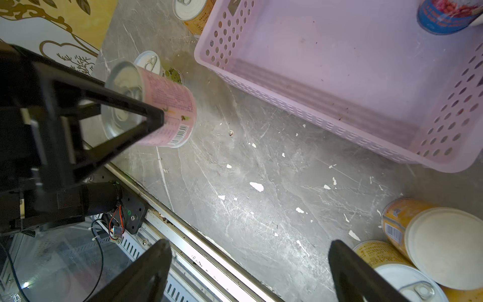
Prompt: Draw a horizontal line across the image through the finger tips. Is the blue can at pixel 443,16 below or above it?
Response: Above.

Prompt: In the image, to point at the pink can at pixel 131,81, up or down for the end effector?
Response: Up.

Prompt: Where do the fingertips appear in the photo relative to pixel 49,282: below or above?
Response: Above.

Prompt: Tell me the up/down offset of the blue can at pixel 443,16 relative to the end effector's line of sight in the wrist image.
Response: 13 cm up.

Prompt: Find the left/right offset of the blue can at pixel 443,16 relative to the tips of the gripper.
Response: 24 cm to the right.

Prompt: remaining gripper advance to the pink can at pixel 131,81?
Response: 11 cm.

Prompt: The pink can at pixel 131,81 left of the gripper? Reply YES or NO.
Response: YES.

